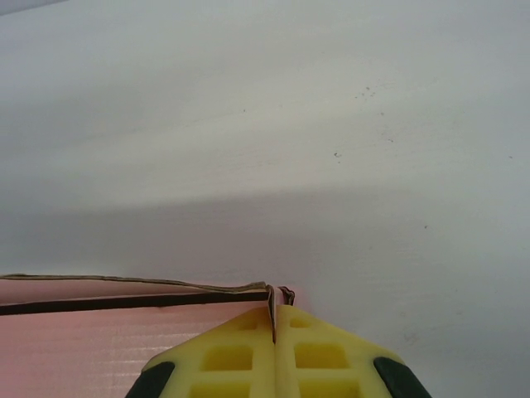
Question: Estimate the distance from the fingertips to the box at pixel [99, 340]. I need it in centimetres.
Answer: 17.7 centimetres

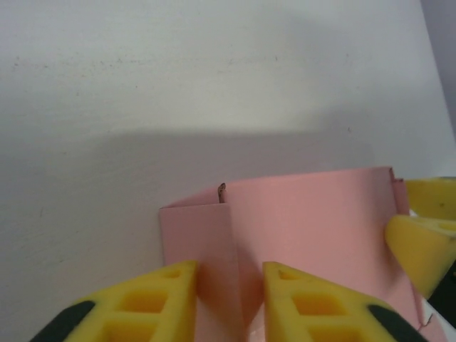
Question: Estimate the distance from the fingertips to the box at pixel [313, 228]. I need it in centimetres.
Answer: 4.2 centimetres

